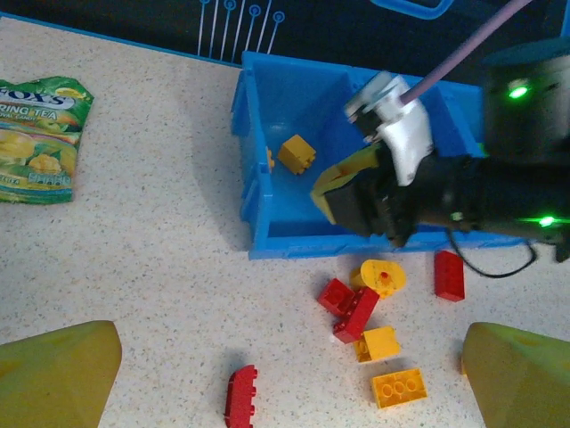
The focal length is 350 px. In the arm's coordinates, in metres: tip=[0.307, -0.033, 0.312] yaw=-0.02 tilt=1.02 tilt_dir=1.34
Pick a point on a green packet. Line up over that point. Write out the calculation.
Green packet: pixel (36, 134)
Spot straight below the gripper: (194, 389)
Error right in the image ≈ -0.211 m
Error up in the image ≈ 0.247 m
Image right, in the arm's axes = (cos(yaw), sin(yaw)) = (cos(-0.02), sin(-0.02)) = (1.000, -0.020)
Image up, in the arm's axes = (-sin(yaw), cos(yaw)) = (0.020, 1.000)
Move = error right × image right + error up × image up = -0.211 × (1.000, -0.020) + 0.247 × (0.020, 1.000) = (-0.206, 0.251) m
New position = tip + move = (0.307, -0.033) + (-0.206, 0.251) = (0.101, 0.218) m
Length of the move = √((-0.206)² + 0.251²) = 0.325 m
Already lined up (within 0.02 m)? 0.325 ≥ 0.02, so no
